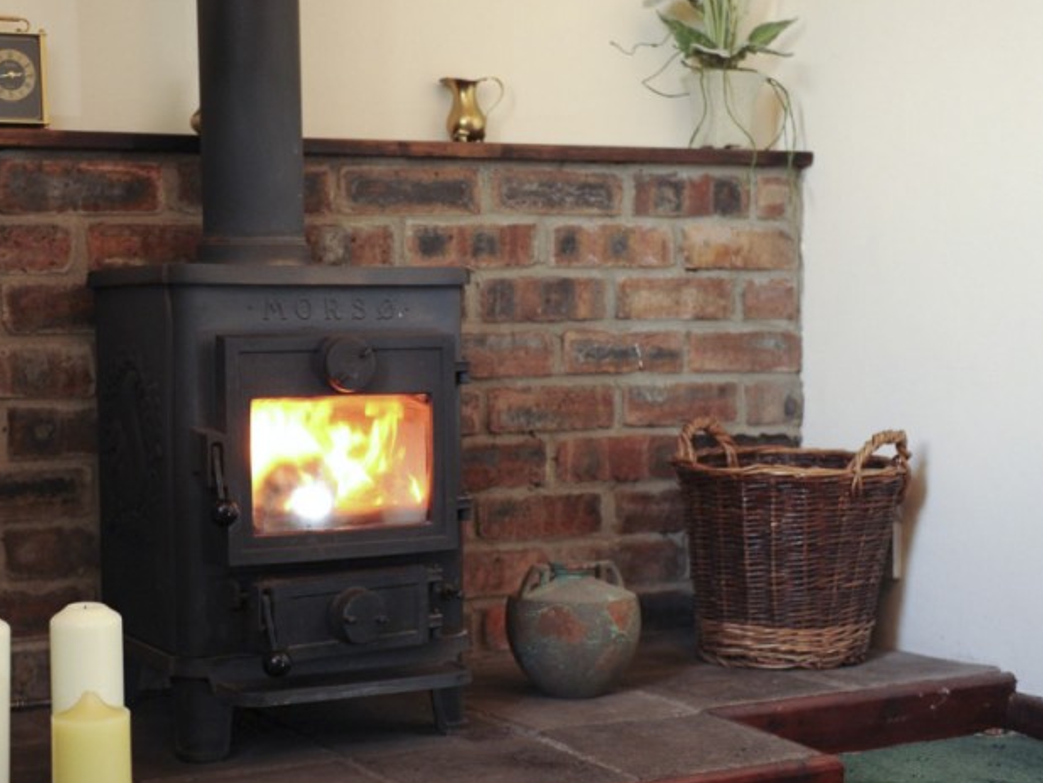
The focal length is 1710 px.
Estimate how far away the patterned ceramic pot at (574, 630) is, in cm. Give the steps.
Edge pixels: (574, 566), (574, 699)
Physical size: about 20.9 cm
Size in the image = 699 - 566 = 133 px
Depth = focal length * physical size / size in the image = 1710 * 20.9 / 133 = 268.7 cm
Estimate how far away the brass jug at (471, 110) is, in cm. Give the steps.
Edge pixels: (471, 78), (471, 144)
Physical size: about 12.0 cm
Size in the image = 144 - 78 = 66 px
Depth = focal length * physical size / size in the image = 1710 * 12.0 / 66 = 310.9 cm
